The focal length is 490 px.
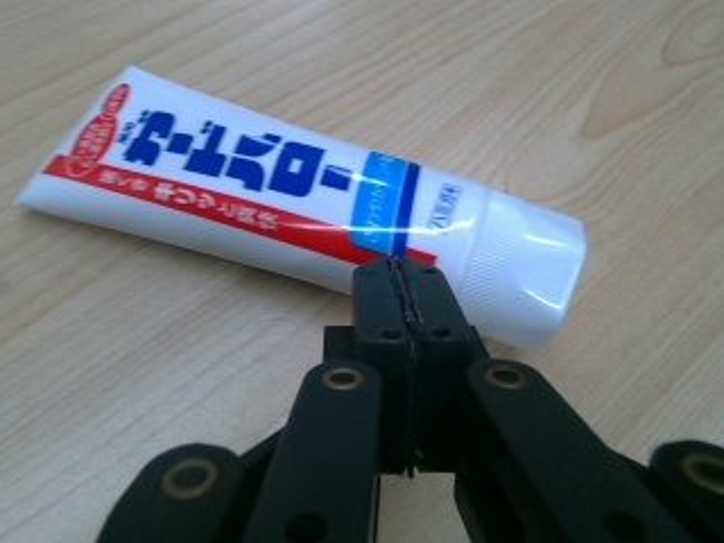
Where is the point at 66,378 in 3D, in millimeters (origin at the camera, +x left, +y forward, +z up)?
(80, 129, -29)

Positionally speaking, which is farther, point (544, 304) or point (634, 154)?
point (634, 154)

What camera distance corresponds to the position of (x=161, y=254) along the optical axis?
0.15 m

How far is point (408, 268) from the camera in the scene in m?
0.10

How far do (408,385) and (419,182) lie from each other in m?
0.07

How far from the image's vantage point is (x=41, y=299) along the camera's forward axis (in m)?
0.14

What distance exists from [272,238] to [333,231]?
0.053 feet

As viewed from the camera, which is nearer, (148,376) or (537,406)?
(537,406)

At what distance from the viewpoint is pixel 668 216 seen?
0.564 ft

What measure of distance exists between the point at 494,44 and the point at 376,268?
0.456 ft

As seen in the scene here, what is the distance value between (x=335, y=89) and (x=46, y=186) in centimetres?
10.0

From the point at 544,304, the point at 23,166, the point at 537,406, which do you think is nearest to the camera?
the point at 537,406

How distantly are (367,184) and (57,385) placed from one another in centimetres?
9.9

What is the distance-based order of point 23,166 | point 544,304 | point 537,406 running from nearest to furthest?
point 537,406 < point 544,304 < point 23,166

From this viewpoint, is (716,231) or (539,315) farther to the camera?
(716,231)

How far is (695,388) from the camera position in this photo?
14.9 cm

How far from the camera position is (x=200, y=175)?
0.13 metres

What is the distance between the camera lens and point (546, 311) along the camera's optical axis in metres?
0.13

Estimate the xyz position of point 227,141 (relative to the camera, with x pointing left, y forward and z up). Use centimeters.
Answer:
(3.7, 13.4, 3.6)

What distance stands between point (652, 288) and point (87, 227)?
0.18 m

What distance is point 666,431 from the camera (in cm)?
14.3

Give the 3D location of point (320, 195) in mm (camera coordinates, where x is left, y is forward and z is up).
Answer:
(11, 129, 20)

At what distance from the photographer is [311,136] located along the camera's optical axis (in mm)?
137
